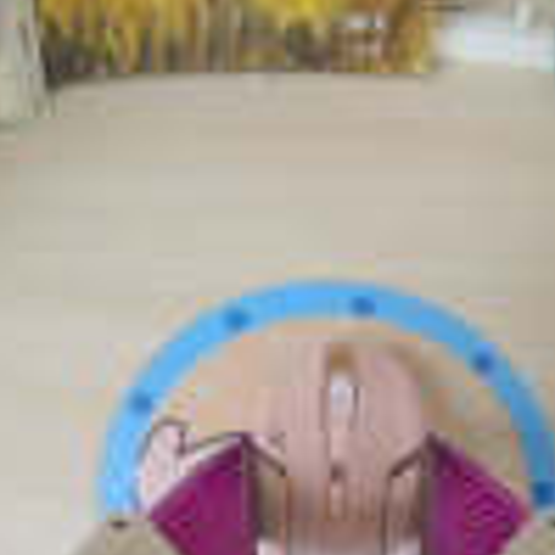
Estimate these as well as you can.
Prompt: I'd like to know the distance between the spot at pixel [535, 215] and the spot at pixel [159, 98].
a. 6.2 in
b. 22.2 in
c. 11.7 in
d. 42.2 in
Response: c.

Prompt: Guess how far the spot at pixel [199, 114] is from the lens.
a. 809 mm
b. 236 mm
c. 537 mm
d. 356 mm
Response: d.

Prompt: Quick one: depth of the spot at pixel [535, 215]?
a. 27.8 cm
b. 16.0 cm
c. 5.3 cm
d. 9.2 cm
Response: a.

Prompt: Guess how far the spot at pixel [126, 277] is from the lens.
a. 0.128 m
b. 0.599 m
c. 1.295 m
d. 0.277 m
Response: d.

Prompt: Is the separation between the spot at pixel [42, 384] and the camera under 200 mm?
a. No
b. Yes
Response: a.

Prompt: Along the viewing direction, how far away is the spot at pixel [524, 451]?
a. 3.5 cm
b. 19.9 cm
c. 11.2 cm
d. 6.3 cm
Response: b.

